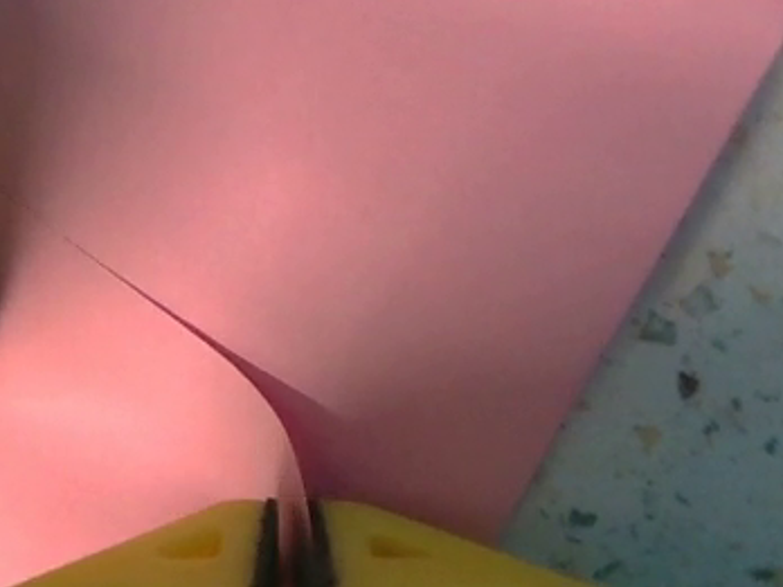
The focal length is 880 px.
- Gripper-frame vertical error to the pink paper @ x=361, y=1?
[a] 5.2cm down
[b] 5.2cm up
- b
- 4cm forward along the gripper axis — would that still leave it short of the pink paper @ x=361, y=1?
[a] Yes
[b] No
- b
